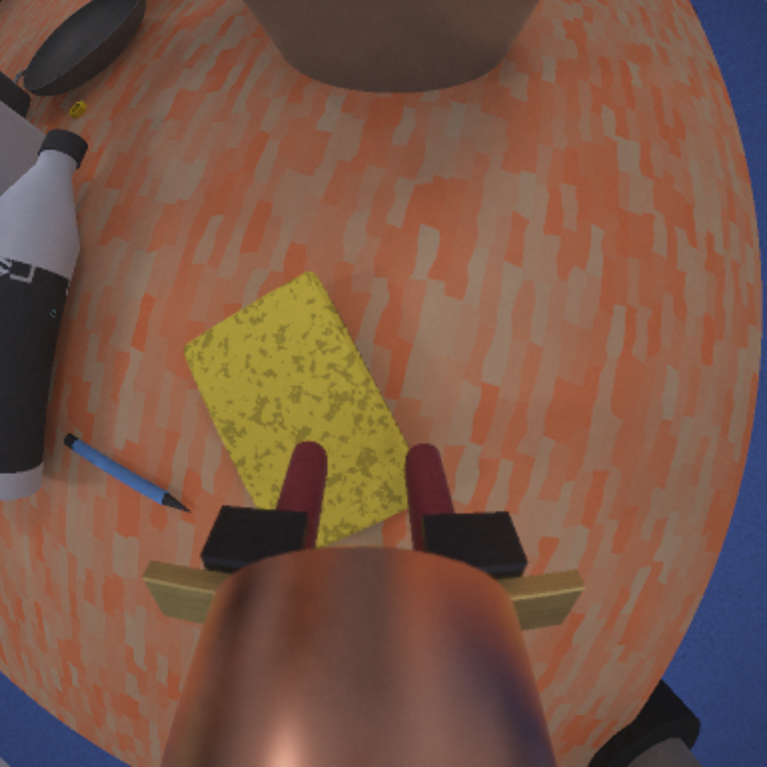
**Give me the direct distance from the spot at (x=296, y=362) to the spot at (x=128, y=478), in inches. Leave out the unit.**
4

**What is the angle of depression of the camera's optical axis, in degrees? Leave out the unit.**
87

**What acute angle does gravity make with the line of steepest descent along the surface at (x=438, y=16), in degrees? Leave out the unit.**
9

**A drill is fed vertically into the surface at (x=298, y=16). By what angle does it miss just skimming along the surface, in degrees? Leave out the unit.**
9

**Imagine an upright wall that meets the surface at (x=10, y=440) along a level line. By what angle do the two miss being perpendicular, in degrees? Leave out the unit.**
77

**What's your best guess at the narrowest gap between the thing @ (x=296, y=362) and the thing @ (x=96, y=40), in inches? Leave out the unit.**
10

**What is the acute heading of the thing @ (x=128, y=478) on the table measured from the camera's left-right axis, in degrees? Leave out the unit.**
20

